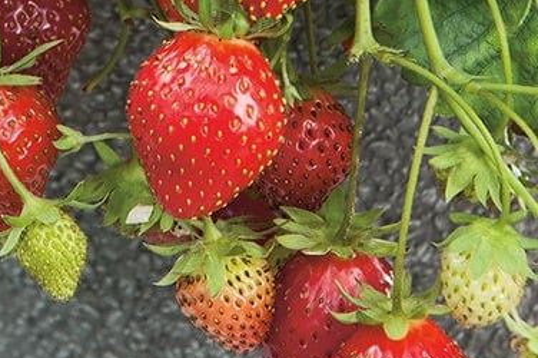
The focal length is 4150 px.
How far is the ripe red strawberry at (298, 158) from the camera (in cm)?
80.9
